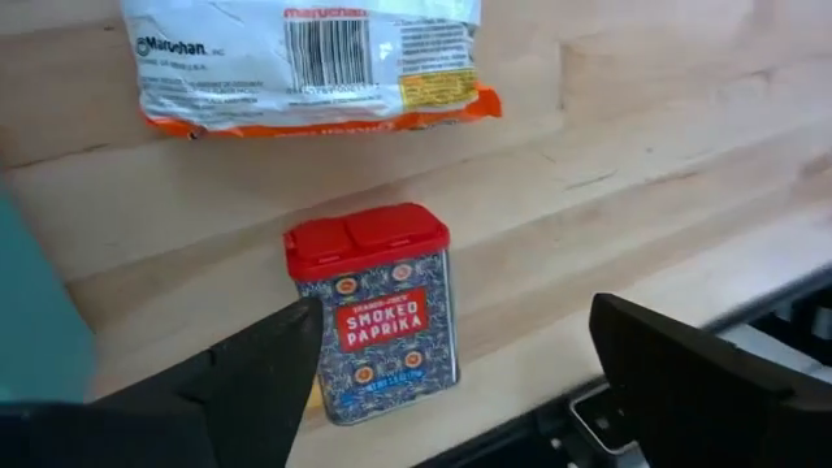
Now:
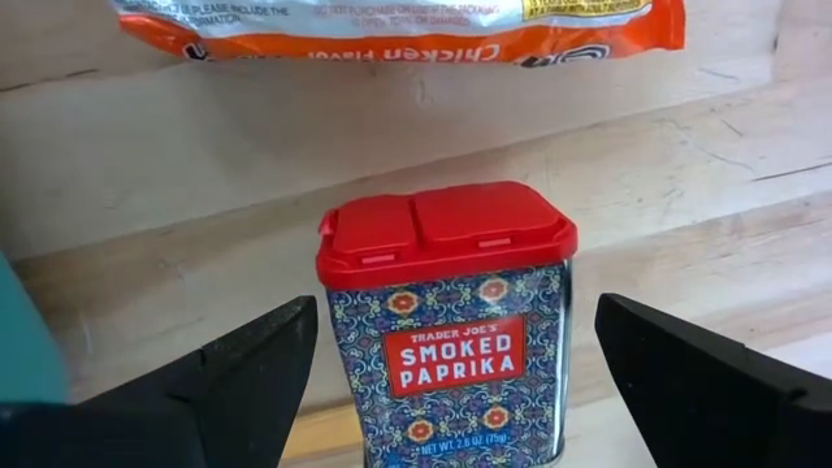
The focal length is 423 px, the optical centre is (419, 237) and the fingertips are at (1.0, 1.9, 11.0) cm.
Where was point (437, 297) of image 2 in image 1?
[367, 280]
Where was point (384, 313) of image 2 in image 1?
[334, 294]
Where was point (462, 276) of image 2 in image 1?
[382, 265]
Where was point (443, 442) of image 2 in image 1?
[380, 381]
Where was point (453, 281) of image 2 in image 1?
[376, 269]
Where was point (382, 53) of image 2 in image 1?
[320, 132]
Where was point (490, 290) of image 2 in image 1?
[399, 273]
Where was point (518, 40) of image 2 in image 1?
[402, 120]
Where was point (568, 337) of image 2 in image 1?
[452, 298]
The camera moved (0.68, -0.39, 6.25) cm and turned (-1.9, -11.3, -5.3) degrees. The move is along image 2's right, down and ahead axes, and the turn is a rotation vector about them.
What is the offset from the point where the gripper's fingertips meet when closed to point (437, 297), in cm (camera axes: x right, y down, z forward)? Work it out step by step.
Match in image 1: (367, 280)
Lens distortion: small
With the camera's turn undone = (367, 280) rotated by (1.9, 11.3, 5.3) degrees = (448, 265)
Parallax in y = 265 − 297 = -32 px
Pixels from centre = 265 − 237 = 28 px
Depth = (focal length × move down − pixels from centre × move ahead) ÷ parallax = (423 × (-0.39) − 28 × 6.25) ÷ (-32) = (-164.97 − 175) ÷ (-32) = -339.97 ÷ (-32) = 10.6 cm
Right of the camera = (x − centre x) × depth ÷ focal length = (437 − 419) × 10.6 ÷ 423 = 0.5 cm
Down from the camera = (y − centre y) × depth ÷ focal length = (297 − 237) × 10.6 ÷ 423 = 1.5 cm
Offset = (right, down, depth) − fingertips = (0.5, 1.5, 10.6) − (1.0, 1.9, 11.0) = (-0.5, -0.4, -0.4) cm
Would the fingertips close on that exact spot? yes
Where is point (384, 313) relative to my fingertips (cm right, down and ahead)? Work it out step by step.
Match in image 1: (334, 294)
Lens distortion: small
With the camera's turn undone = (334, 294) rotated by (1.9, 11.3, 5.3) degrees = (414, 275)
Parallax in y = 275 − 313 = -38 px
Pixels from centre = 275 − 237 = 38 px
Depth = (focal length × move down − pixels from centre × move ahead) ÷ parallax = (423 × (-0.39) − 38 × 6.25) ÷ (-38) = (-164.97 − 237.5) ÷ (-38) = -402.47 ÷ (-38) = 10.6 cm
Right of the camera = (x − centre x) × depth ÷ focal length = (384 − 419) × 10.6 ÷ 423 = -0.9 cm
Down from the camera = (y − centre y) × depth ÷ focal length = (313 − 237) × 10.6 ÷ 423 = 1.9 cm
Offset = (right, down, depth) − fingertips = (-0.9, 1.9, 10.6) − (1.0, 1.9, 11.0) = (-1.9, 0.0, -0.4) cm
Would the fingertips close on that exact spot? yes
